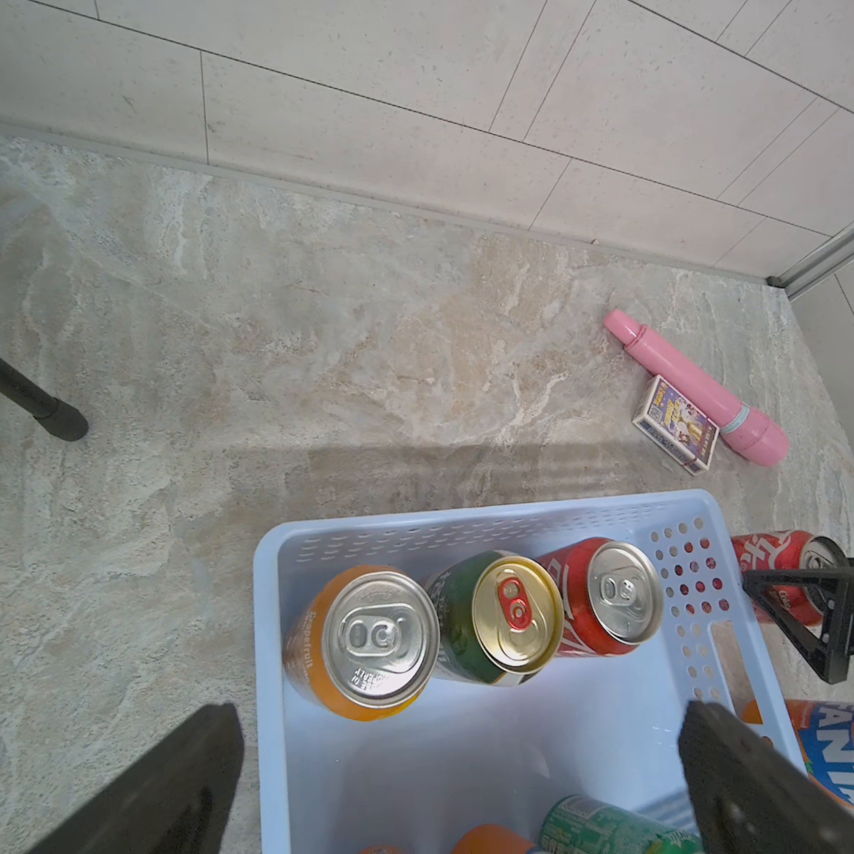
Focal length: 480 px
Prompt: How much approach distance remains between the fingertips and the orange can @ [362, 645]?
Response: About 8.5 centimeters, forward only.

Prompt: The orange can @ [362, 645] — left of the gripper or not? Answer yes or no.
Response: yes

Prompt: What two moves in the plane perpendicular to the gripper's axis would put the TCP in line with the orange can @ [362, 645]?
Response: You'd move 4.3 centimeters left and 7.5 centimeters down.

